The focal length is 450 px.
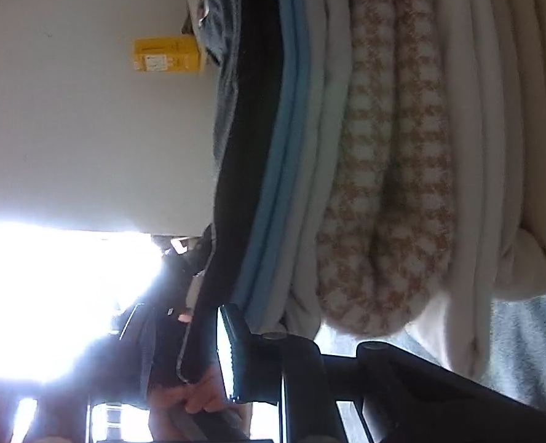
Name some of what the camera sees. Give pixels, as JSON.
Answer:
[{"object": "glaring bright window", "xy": [6, 301]}]

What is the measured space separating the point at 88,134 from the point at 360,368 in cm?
187.6

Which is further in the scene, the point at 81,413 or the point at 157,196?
the point at 157,196

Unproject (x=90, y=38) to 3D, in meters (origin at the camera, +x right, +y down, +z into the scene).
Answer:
(-0.754, -0.785, 1.735)

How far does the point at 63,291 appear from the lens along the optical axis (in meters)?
2.118

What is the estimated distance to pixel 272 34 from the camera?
15.1 cm

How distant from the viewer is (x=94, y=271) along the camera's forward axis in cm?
212.9

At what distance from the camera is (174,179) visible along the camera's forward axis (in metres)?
1.829

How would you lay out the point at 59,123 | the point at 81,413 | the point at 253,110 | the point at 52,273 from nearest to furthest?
the point at 81,413 → the point at 253,110 → the point at 59,123 → the point at 52,273

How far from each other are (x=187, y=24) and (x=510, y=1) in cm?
168.3

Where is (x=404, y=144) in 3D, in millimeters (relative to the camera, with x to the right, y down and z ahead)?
(49, -28, 164)

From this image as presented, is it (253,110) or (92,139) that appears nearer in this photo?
(253,110)

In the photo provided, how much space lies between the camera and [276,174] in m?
0.157

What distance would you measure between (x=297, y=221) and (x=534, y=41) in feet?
0.453

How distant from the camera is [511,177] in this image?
16.7 cm

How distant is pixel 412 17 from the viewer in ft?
0.518

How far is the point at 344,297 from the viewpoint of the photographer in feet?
0.523

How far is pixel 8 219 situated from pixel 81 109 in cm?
56.3
